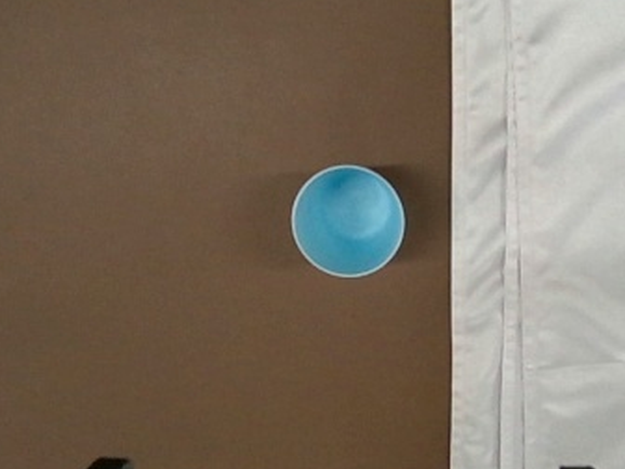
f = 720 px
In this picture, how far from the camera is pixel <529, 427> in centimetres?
57.4
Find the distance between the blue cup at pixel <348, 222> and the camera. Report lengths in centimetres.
56.4
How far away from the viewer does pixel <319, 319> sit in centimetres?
58.7
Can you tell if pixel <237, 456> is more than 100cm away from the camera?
No.
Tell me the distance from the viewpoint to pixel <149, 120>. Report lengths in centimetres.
58.1
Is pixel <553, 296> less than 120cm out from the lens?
Yes.
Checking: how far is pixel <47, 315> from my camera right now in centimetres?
61.8
